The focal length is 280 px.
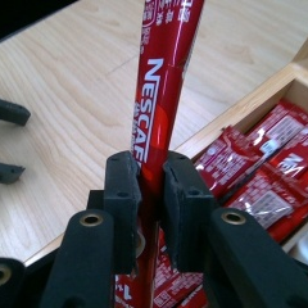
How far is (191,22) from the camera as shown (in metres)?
0.081

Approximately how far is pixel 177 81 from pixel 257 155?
9.5cm

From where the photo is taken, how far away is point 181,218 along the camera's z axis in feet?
0.258

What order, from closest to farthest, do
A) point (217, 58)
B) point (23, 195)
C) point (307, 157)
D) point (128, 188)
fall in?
1. point (128, 188)
2. point (307, 157)
3. point (23, 195)
4. point (217, 58)

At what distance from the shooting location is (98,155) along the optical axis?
10.22 inches

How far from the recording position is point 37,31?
0.360 metres

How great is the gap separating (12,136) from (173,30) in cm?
24.6

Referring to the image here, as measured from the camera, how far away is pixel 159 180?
9.7 centimetres

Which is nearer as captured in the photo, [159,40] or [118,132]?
[159,40]

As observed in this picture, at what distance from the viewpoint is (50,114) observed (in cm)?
28.7

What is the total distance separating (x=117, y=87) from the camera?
30.3 cm

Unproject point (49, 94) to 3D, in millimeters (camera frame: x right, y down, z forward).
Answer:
(-118, -67, 302)

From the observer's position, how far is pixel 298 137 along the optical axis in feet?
0.653

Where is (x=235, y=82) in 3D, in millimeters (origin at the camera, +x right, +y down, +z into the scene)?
(83, -74, 299)

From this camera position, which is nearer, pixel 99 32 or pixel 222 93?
pixel 222 93

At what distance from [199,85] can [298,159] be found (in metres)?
0.142

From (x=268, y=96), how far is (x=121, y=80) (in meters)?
0.166

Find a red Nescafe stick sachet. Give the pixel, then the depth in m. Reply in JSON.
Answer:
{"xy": [162, 84], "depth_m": 0.088}
